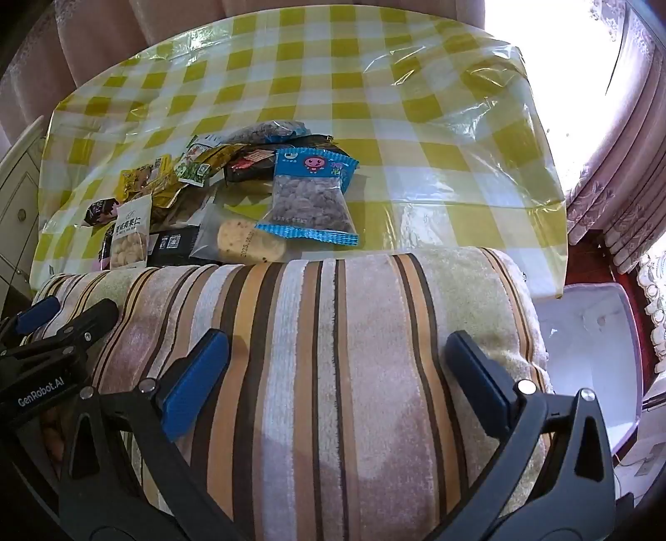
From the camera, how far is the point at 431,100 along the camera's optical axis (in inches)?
12.36

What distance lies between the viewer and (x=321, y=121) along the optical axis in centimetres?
31.6

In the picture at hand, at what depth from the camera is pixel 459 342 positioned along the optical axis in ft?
0.297

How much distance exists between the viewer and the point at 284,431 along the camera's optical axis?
81 millimetres

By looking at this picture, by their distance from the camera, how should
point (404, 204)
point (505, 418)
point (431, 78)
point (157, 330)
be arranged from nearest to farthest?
point (505, 418), point (157, 330), point (404, 204), point (431, 78)

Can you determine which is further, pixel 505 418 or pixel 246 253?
pixel 246 253

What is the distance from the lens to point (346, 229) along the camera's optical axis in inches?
7.70

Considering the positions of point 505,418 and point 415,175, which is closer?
point 505,418

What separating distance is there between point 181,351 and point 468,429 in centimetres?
13.2

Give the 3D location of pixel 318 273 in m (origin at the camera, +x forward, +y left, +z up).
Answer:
(0.124, 0.008, -0.005)

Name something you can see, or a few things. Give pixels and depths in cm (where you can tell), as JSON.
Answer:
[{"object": "blue nut bag", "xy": [312, 195], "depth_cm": 19.5}, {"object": "white open box", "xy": [590, 345]}, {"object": "clear biscuit bag", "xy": [246, 239]}]

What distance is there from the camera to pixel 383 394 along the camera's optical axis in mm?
87

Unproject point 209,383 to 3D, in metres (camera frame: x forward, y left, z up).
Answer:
(0.082, 0.048, -0.047)

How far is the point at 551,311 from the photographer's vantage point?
179 millimetres

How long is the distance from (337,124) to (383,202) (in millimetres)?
156

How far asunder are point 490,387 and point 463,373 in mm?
18

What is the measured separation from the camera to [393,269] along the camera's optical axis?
12.5cm

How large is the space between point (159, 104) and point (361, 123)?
442 mm
